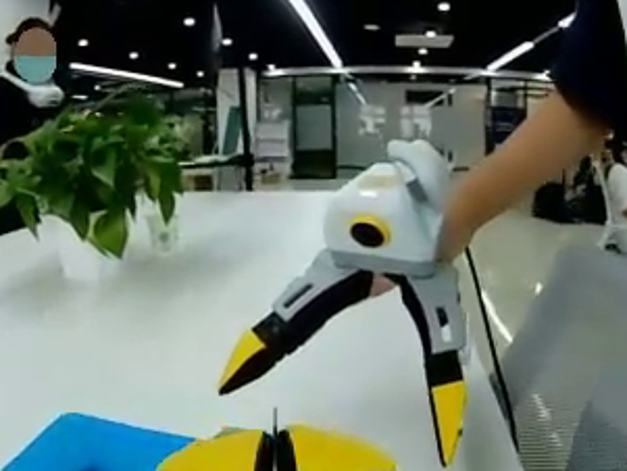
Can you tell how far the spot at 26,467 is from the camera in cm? About 20.9 cm
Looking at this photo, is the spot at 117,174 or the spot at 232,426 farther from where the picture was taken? The spot at 117,174
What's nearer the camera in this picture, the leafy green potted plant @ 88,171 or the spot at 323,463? The spot at 323,463
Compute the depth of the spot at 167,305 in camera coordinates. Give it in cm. About 61.6 cm
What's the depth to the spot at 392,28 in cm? About 527.9 cm
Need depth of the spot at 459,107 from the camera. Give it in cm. About 540.4 cm
